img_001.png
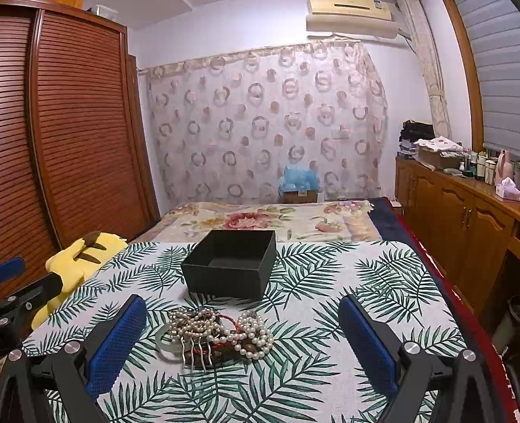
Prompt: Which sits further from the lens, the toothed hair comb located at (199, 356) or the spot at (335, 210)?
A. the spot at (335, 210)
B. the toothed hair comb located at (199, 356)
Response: A.

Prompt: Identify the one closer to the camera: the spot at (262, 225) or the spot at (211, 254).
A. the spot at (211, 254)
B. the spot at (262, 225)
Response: A.

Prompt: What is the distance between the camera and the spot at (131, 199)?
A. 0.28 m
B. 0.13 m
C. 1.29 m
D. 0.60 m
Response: C.

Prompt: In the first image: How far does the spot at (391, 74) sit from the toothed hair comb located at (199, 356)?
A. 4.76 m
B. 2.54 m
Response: B.

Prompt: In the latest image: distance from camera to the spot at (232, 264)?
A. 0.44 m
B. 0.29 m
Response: A.

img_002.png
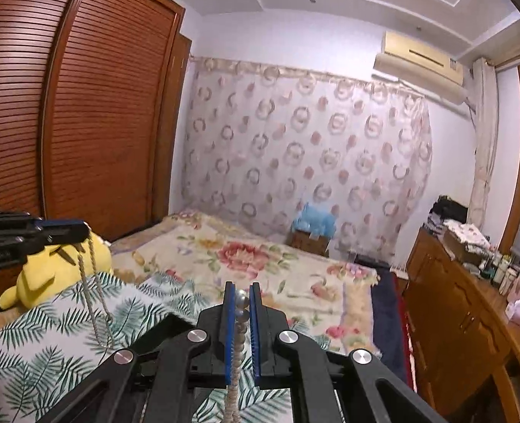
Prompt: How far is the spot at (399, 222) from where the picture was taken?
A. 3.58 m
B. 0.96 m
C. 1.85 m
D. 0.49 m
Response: C.

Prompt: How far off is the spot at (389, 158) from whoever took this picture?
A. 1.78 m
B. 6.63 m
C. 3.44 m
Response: A.

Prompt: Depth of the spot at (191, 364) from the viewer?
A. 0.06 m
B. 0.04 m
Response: A.

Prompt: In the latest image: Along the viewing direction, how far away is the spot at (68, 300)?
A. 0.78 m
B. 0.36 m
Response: B.

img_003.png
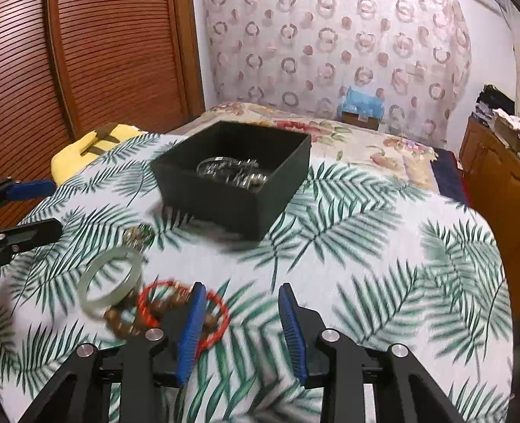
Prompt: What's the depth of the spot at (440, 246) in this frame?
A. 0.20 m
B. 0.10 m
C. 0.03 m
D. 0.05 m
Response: A.

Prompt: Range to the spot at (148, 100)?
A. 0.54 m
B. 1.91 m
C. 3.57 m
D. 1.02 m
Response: D.

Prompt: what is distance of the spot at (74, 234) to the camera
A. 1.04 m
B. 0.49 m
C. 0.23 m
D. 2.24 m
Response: C.

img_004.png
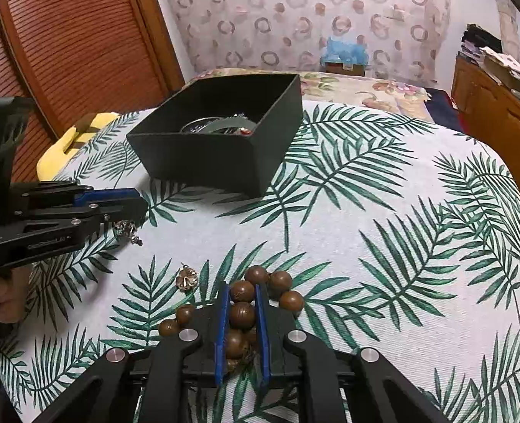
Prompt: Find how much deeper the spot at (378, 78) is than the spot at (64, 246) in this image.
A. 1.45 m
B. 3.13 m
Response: A.

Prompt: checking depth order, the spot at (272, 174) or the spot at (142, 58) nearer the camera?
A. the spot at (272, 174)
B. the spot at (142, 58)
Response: A.

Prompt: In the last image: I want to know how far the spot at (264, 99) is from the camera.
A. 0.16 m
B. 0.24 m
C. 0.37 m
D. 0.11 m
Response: B.

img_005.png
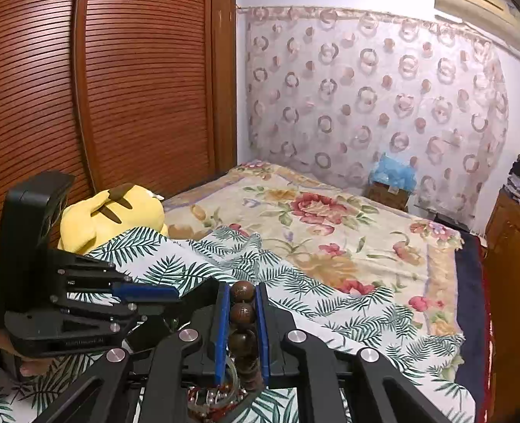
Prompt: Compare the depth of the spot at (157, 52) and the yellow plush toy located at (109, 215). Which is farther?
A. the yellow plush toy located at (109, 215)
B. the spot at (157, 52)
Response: B.

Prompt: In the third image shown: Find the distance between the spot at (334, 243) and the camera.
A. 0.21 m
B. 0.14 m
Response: A.

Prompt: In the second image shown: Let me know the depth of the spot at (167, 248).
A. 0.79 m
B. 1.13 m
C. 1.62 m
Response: B.

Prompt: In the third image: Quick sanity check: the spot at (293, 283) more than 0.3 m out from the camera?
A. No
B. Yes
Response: A.

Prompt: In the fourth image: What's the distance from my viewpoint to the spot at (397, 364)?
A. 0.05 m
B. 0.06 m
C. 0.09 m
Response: C.

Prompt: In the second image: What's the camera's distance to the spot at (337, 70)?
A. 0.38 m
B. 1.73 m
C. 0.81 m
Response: B.

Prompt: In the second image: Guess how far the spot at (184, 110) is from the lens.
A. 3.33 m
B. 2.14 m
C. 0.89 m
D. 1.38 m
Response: B.

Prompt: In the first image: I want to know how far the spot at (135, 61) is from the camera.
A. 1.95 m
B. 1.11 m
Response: A.

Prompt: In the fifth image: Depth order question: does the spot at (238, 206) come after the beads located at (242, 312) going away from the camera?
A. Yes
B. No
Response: A.

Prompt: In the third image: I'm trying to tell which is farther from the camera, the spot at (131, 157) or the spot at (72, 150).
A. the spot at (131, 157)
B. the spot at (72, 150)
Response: B.

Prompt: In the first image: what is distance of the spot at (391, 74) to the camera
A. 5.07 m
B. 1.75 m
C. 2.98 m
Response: B.

